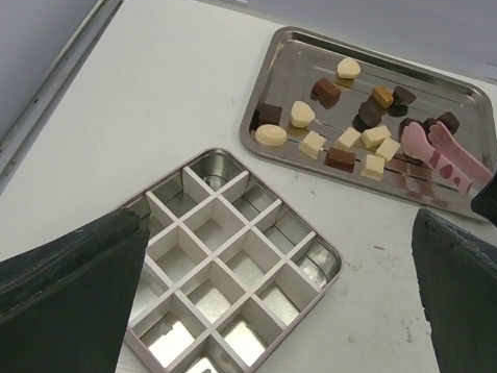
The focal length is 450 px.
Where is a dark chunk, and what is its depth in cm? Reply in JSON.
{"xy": [403, 97], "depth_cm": 64.4}
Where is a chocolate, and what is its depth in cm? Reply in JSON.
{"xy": [339, 158], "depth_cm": 54.7}
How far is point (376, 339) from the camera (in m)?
0.438
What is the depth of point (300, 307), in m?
0.427
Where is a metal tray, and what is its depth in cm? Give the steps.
Position in the image: (250, 231)
Opposite edges: (132, 348), (275, 194)
Span in the image = sqrt((275 - 132)**2 + (348 - 194)**2) = 210 px
Actual span ~ 18.9 cm
Distance from the camera = focal length * actual span / span in the image = 450 * 18.9 / 210 = 40.5 cm
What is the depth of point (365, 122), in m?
0.603
